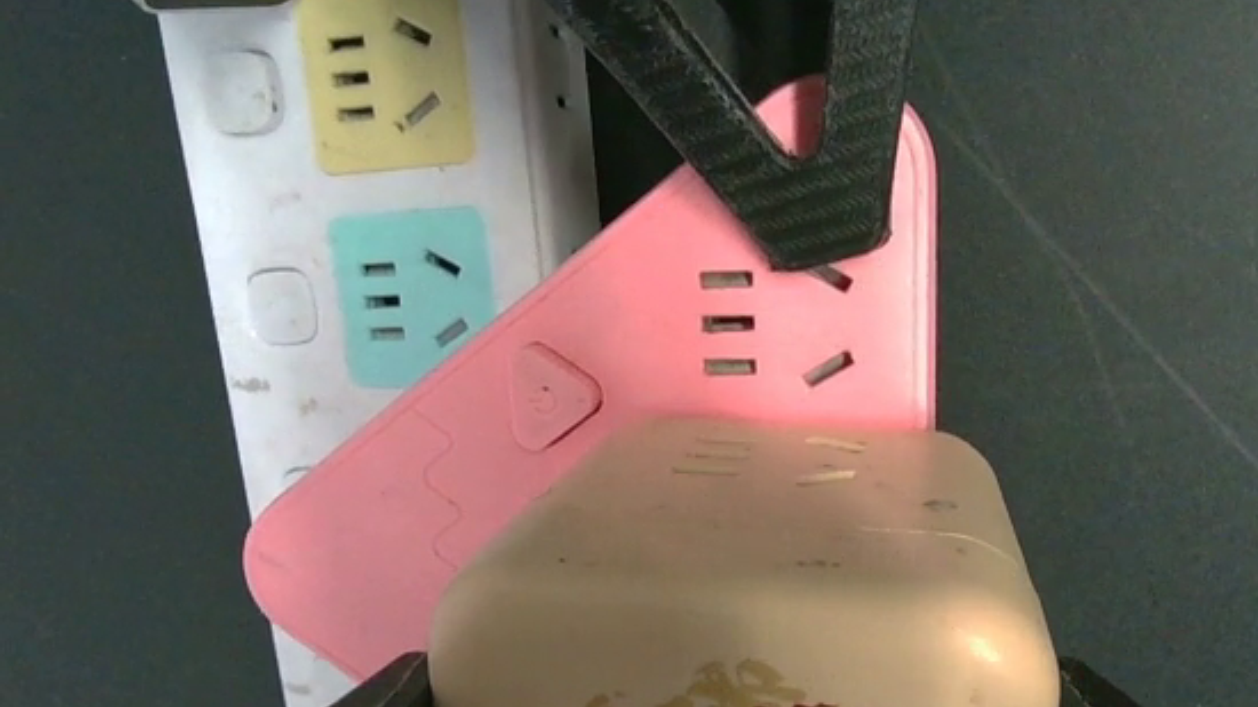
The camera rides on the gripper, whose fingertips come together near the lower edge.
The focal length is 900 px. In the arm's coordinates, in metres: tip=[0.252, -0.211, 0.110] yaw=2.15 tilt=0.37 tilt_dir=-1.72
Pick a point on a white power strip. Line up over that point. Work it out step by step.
White power strip: pixel (348, 277)
Spot straight below the gripper: (739, 703)
Error right in the image ≈ -0.099 m
Error up in the image ≈ 0.039 m
Image right, in the arm's axes = (cos(yaw), sin(yaw)) = (cos(2.15), sin(2.15)) = (-0.547, 0.837)
Image up, in the arm's axes = (-sin(yaw), cos(yaw)) = (-0.837, -0.547)
Move = error right · image right + error up · image up = -0.099 · (-0.547, 0.837) + 0.039 · (-0.837, -0.547) = (0.022, -0.104) m
Target = tip + move = (0.252, -0.211) + (0.022, -0.104) = (0.274, -0.315) m
Distance to move = √(0.022² + (-0.104)²) = 0.106 m
Lined up to begin with (within 0.02 m)? 0.106 ≥ 0.02, so no
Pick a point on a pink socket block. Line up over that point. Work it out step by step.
Pink socket block: pixel (669, 319)
Spot straight below the gripper: (739, 703)
Error right in the image ≈ -0.022 m
Error up in the image ≈ 0.036 m
Image right, in the arm's axes = (cos(yaw), sin(yaw)) = (cos(2.15), sin(2.15)) = (-0.547, 0.837)
Image up, in the arm's axes = (-sin(yaw), cos(yaw)) = (-0.837, -0.547)
Move = error right · image right + error up · image up = -0.022 · (-0.547, 0.837) + 0.036 · (-0.837, -0.547) = (-0.018, -0.038) m
Target = tip + move = (0.252, -0.211) + (-0.018, -0.038) = (0.234, -0.249) m
Distance to move = √((-0.018)² + (-0.038)²) = 0.042 m
Lined up to begin with (within 0.02 m)? 0.042 ≥ 0.02, so no
